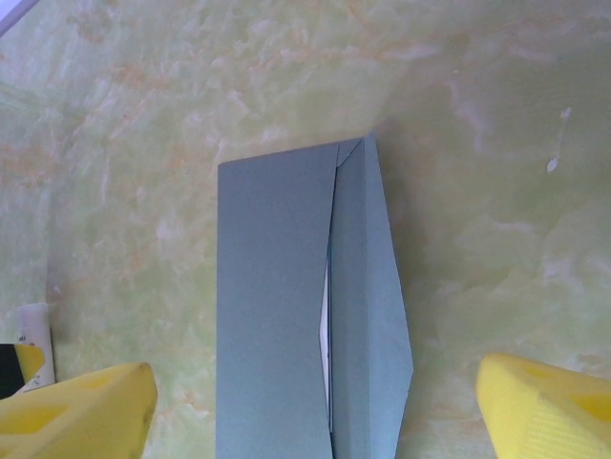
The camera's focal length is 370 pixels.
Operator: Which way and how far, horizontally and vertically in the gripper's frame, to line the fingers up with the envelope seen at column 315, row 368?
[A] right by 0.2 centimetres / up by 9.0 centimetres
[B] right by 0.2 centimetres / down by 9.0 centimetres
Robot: B
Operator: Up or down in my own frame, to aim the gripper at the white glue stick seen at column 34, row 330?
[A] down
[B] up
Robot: A
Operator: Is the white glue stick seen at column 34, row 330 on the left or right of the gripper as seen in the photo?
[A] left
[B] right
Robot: A
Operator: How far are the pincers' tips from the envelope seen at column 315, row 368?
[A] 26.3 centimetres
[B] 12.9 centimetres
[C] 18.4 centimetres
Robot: B
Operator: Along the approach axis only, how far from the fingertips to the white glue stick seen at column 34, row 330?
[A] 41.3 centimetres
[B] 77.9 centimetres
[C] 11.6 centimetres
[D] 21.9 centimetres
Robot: D
